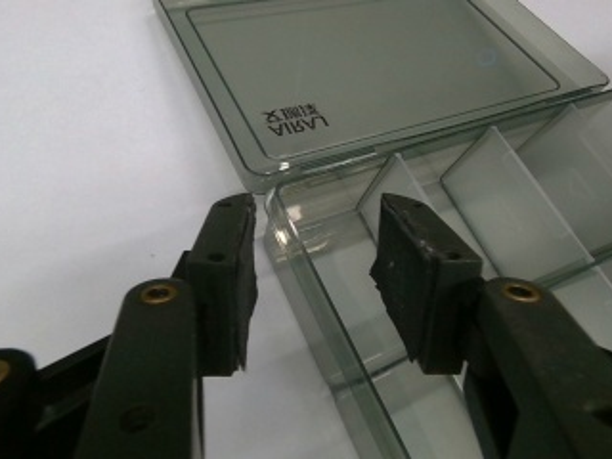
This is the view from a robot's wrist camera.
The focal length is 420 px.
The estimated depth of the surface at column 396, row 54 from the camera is 0.233 metres.
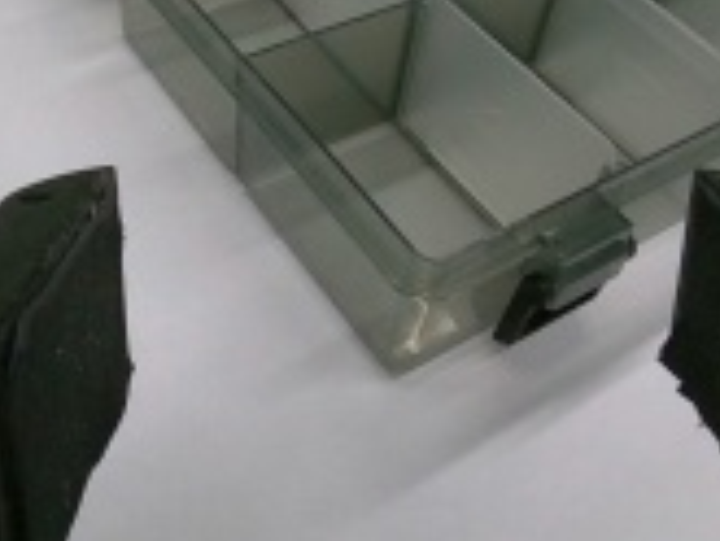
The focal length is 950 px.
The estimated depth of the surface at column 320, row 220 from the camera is 0.199 metres.
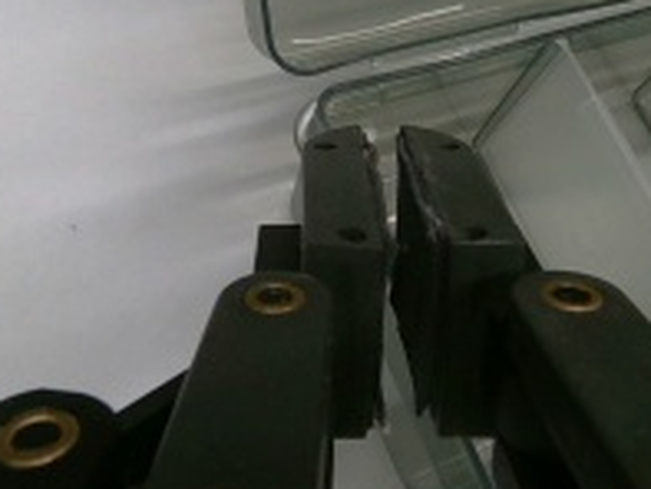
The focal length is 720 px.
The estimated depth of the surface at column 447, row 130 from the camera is 0.160 metres.
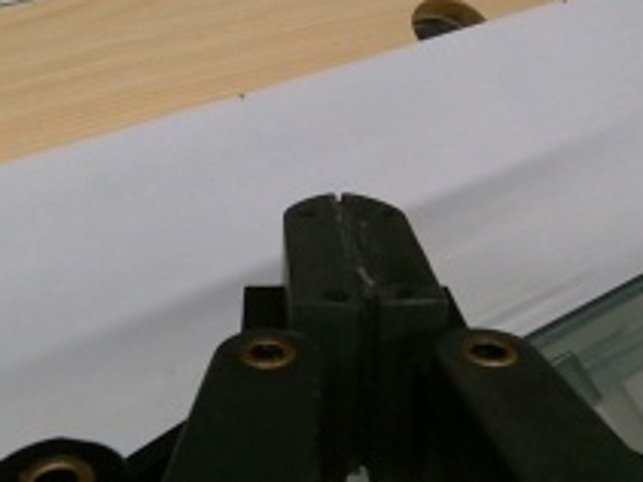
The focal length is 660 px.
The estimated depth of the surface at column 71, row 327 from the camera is 0.249 metres.
